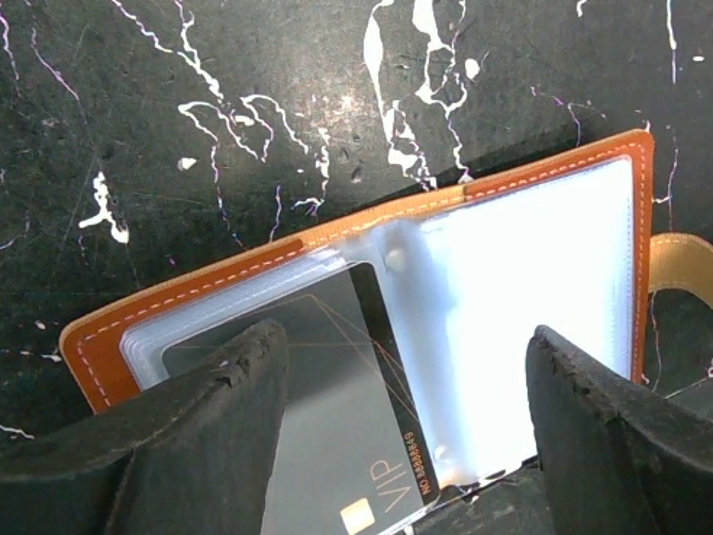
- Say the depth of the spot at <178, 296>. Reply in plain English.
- The spot at <178, 296> sits about 0.146m away.
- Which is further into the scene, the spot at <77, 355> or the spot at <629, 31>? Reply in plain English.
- The farther one is the spot at <629, 31>.
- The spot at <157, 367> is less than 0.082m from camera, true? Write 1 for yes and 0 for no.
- 0
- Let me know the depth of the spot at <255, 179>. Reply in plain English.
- Looks like 0.146m.
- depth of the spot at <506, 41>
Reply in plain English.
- I'd estimate 0.154m.
